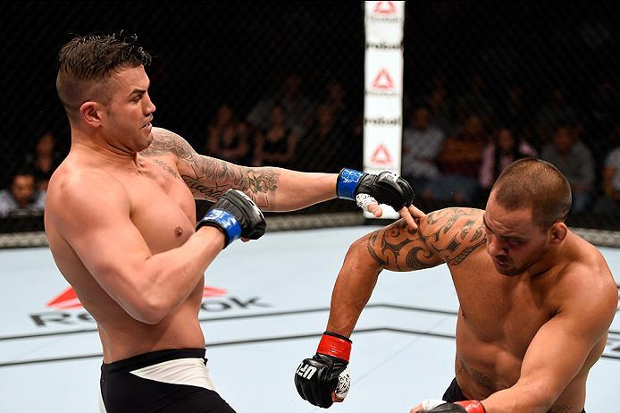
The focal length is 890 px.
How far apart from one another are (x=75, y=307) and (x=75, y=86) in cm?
264

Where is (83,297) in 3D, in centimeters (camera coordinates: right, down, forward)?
(-52, 21, 202)

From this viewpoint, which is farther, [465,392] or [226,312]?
[226,312]

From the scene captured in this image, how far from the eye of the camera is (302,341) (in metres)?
3.93

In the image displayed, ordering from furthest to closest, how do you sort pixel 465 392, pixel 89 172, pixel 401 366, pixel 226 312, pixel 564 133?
1. pixel 564 133
2. pixel 226 312
3. pixel 401 366
4. pixel 465 392
5. pixel 89 172

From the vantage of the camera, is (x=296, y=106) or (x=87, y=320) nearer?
(x=87, y=320)

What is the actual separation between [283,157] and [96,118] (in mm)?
4697

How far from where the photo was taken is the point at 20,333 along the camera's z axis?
403 cm

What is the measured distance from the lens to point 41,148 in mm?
6074

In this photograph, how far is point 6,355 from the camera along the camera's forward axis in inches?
148

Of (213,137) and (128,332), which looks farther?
(213,137)

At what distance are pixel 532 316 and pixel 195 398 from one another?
2.72 ft

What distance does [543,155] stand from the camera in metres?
6.49

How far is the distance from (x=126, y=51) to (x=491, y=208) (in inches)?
35.3

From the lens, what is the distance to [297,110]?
696cm

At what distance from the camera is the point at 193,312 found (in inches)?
84.8

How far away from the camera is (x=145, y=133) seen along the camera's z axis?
2.07m

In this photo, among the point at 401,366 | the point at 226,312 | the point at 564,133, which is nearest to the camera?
the point at 401,366

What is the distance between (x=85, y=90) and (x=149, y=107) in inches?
6.2

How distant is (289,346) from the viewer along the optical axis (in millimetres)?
3865

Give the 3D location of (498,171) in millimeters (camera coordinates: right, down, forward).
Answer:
(1391, -261, 6566)

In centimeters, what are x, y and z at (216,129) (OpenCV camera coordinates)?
(-69, -57, 661)

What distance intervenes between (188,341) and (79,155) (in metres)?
0.50
